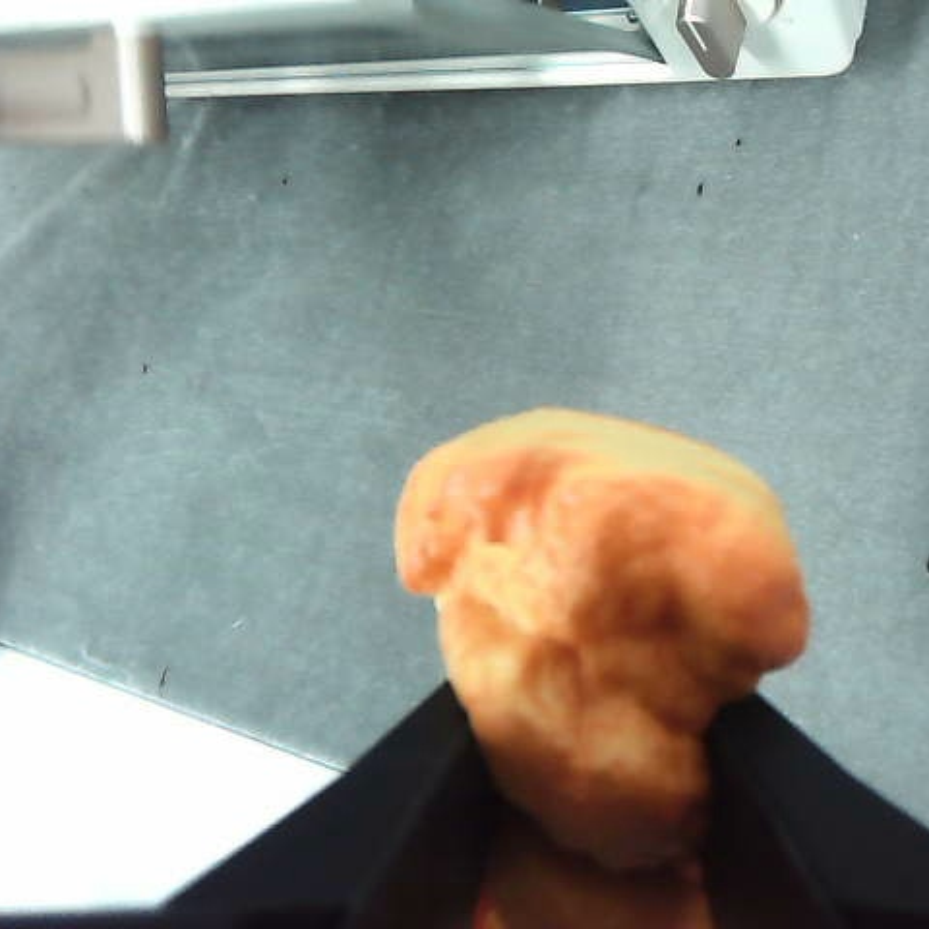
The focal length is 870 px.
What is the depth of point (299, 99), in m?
0.436
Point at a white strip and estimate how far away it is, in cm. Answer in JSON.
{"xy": [70, 796], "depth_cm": 43.3}
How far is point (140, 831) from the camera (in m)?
0.411
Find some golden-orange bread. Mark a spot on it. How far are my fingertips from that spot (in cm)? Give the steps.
Where the fingertips would meet: pixel (595, 671), depth ≈ 12.3 cm
Golden-orange bread: pixel (600, 583), depth ≈ 8.7 cm
Ahead = object depth - fingertip depth = 8.7 - 12.3 = -3.6 cm
Right of the fingertips ≈ 0.0 cm
Down from the fingertips ≈ -1.7 cm
Straight-line distance = √(ahead² + right² + down²) = √((-3.6)² + 0.0² + (-1.7)²) = 4.0 cm
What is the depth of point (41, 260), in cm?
50.6
